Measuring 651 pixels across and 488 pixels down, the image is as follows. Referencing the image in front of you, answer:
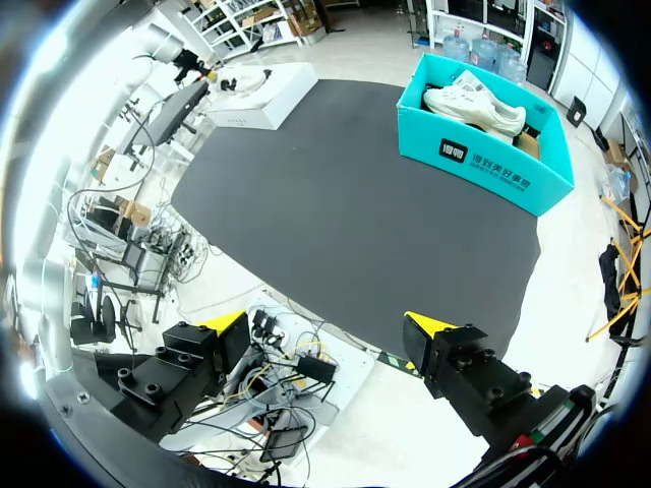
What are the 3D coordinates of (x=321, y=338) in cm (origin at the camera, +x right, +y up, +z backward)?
(-2.6, -51.1, -104.1)

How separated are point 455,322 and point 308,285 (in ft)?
1.035

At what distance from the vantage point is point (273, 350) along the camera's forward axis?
1065 millimetres

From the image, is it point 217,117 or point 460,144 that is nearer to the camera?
point 460,144

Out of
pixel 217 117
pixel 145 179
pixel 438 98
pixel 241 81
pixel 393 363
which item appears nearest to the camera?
pixel 438 98

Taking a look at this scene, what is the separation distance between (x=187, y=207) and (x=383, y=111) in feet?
2.414

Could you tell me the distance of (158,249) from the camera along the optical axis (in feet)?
5.169

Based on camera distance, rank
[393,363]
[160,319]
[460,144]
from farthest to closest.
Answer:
[160,319] → [393,363] → [460,144]

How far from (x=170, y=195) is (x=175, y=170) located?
0.420 m

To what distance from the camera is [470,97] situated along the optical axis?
1.147ft

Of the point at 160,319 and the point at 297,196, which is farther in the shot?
the point at 160,319

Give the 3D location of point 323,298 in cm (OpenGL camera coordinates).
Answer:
(-0.6, -12.1, -43.5)

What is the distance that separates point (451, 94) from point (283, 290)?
2.088 feet

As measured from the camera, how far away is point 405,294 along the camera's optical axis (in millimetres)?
390

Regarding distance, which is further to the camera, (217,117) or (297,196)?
(217,117)

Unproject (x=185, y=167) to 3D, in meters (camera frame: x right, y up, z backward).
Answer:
(-1.725, 0.888, -2.109)

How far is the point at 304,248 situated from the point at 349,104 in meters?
0.469

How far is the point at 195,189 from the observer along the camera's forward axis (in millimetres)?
679

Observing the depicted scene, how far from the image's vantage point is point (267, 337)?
42.28 inches

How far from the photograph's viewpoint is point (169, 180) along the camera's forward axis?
7.159 feet

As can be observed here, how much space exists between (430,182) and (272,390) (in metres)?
1.208

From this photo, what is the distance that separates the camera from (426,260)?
395 millimetres

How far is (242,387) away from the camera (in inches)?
35.12
